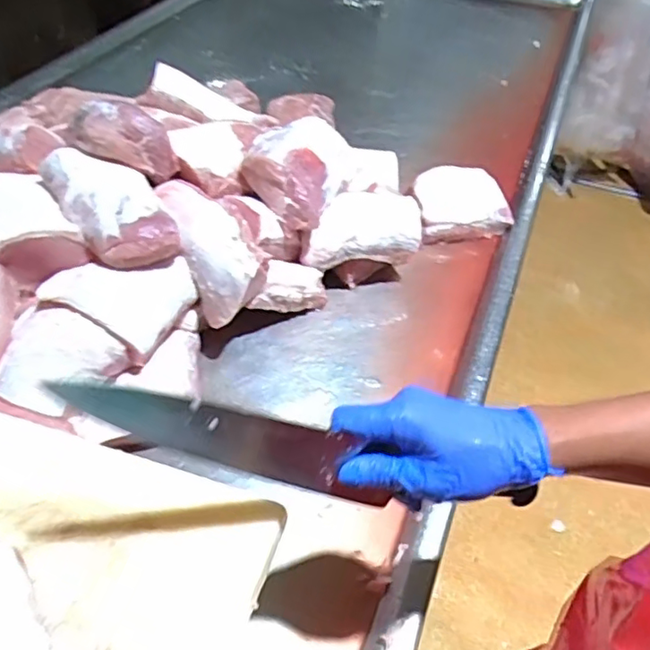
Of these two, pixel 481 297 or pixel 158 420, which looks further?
pixel 481 297

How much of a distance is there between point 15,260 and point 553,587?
1.35 meters

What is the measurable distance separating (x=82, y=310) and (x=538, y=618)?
127.3 centimetres

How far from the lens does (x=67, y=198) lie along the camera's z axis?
71.2cm

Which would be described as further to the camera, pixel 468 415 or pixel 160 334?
pixel 160 334

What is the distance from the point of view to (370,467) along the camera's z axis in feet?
1.32

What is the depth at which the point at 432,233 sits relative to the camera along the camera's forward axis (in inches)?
38.06

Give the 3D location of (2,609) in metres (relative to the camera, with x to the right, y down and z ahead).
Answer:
(-0.202, 0.178, 0.374)

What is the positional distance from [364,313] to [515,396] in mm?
1196

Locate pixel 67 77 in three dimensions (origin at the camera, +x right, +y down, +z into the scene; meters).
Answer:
(-0.617, -0.593, 1.431)

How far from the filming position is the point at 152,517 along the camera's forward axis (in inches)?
17.40

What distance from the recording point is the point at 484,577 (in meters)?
1.43

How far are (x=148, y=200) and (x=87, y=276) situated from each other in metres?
0.12

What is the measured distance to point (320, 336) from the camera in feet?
2.73

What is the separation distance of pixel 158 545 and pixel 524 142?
1.17 metres

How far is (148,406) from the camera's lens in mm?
350

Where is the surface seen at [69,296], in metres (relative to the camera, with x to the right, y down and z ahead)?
(-0.284, -0.031, 0.665)

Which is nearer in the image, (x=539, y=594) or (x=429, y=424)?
(x=429, y=424)

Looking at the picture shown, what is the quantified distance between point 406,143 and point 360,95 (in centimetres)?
28.7

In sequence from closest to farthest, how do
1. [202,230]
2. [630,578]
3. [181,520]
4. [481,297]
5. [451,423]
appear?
[630,578] → [451,423] → [181,520] → [202,230] → [481,297]

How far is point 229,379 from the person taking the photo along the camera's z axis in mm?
766

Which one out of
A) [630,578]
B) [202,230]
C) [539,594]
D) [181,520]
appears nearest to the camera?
[630,578]

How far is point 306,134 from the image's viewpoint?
865 millimetres
